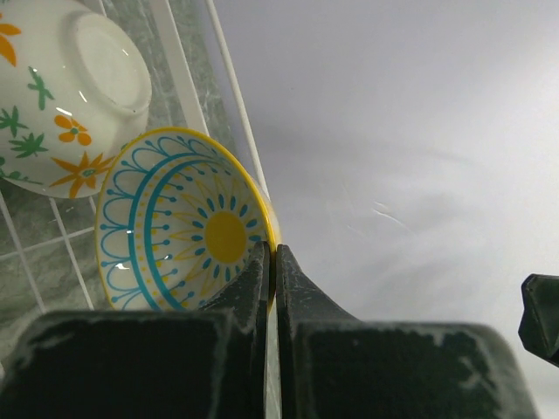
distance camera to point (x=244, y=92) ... 589mm
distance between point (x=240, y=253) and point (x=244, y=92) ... 464mm
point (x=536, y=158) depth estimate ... 486mm
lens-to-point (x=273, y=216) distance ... 157mm
